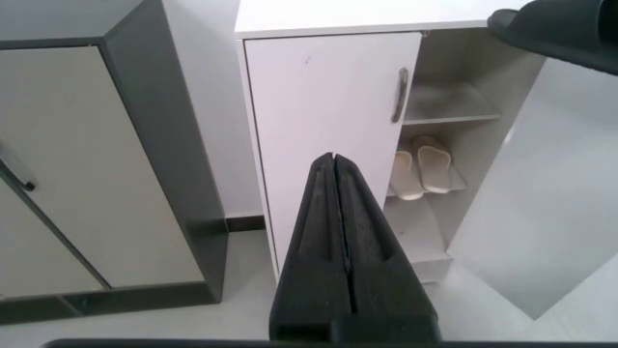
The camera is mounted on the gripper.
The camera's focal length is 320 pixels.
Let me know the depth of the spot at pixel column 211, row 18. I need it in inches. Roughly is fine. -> Around 25 in.
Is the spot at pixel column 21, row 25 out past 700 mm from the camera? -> Nope
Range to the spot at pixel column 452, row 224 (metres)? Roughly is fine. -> 0.83 m from the camera.
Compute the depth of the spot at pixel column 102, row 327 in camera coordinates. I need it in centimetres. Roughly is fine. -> The spot at pixel column 102, row 327 sits about 86 cm away.
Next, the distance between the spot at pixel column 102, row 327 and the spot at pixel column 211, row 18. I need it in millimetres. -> Roughly 852 mm.
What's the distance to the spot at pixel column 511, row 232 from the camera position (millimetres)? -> 676 mm.
